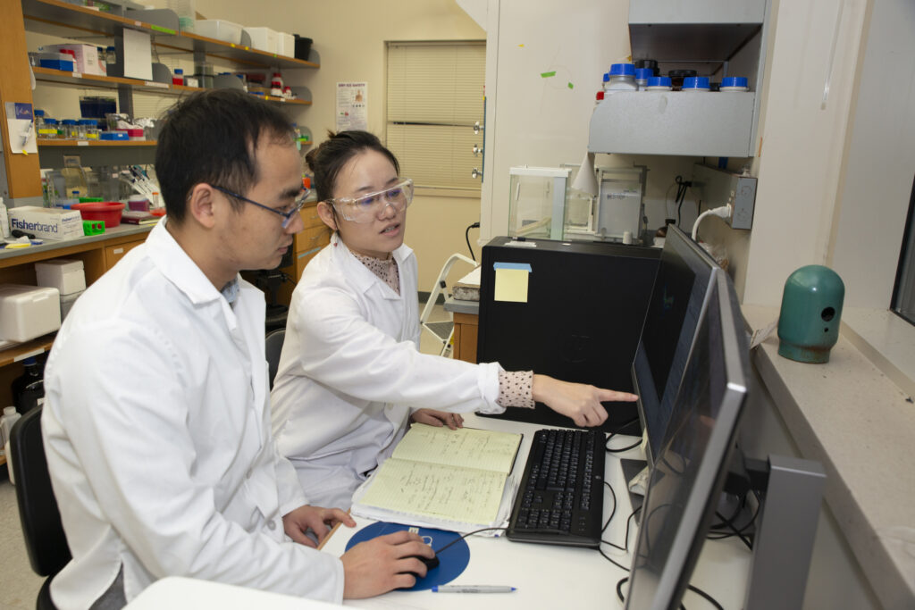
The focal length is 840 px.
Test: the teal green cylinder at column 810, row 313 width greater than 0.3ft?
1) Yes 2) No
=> 1
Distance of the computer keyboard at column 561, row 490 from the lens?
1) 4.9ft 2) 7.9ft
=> 1
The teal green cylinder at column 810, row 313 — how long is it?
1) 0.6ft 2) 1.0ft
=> 1
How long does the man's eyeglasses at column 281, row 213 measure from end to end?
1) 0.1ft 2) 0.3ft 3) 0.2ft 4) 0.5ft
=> 4
